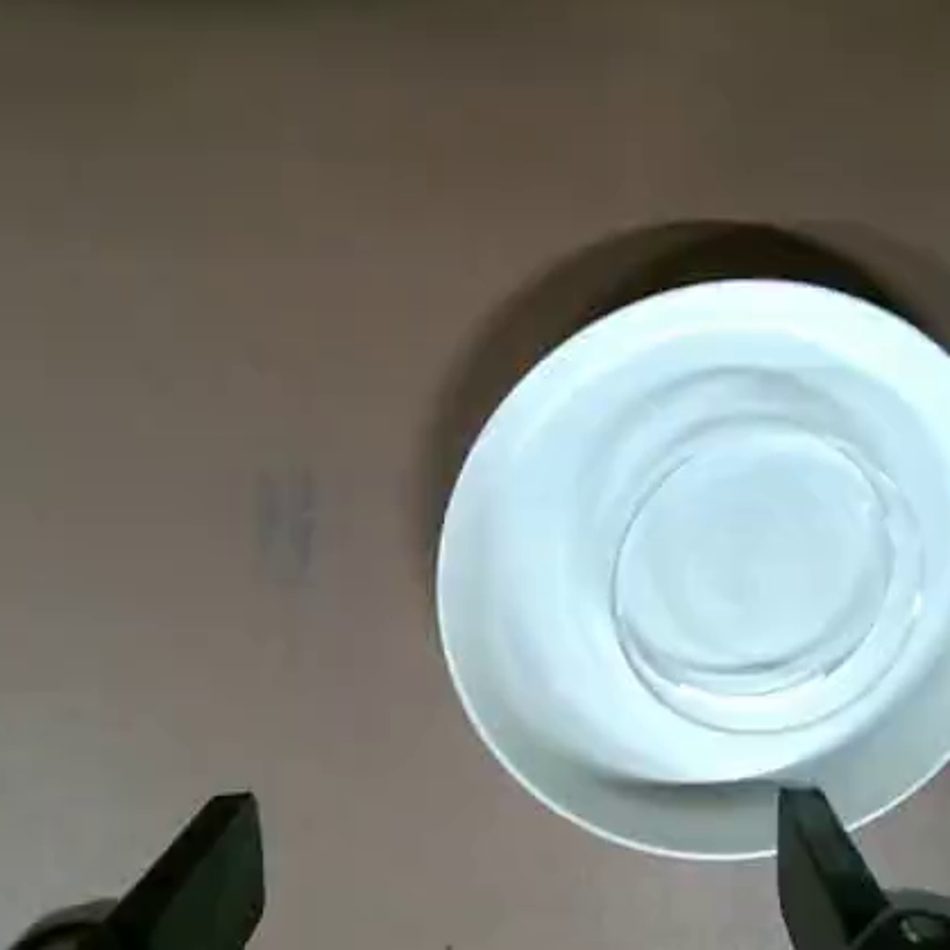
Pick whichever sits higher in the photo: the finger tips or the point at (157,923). In the photo, the finger tips appear higher than the point at (157,923).
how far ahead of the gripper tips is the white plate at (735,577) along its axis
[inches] The approach depth from the fingertips to the white plate is about 5.1 inches.
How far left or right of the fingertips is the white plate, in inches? The left/right gap between the gripper fingers and the white plate measures 2.4 inches right.
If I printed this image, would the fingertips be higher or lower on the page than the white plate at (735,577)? In the image, the fingertips appear lower than the white plate at (735,577).
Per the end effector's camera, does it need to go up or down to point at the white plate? In the camera picture, the jaws need to travel toward the white plate by going up.
